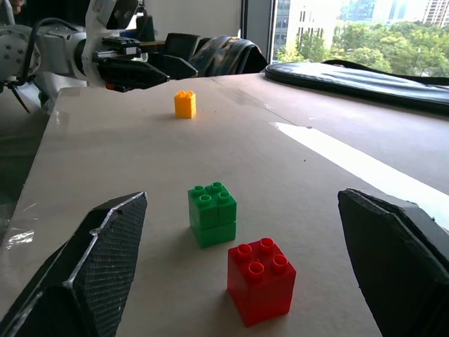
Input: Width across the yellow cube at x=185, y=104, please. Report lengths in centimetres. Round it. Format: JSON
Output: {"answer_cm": 4}
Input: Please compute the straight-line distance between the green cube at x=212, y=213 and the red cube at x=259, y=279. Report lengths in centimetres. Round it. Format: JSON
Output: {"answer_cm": 7}
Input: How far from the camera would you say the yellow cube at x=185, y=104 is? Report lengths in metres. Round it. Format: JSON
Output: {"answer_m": 0.48}
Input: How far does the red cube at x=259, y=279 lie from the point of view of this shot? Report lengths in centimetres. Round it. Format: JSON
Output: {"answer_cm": 15}
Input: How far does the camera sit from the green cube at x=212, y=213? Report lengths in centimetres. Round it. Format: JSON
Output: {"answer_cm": 21}
